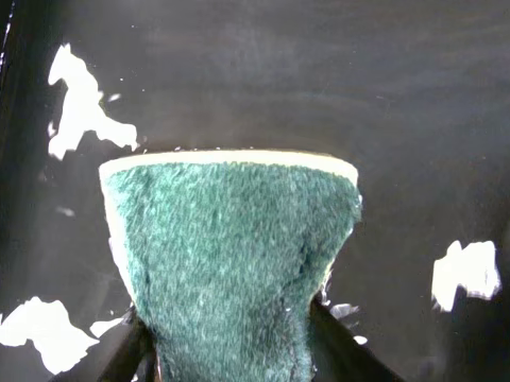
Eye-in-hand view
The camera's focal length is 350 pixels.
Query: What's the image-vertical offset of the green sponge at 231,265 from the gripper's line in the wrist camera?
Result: up: 1.0 in
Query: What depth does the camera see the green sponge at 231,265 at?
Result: 2.9 in
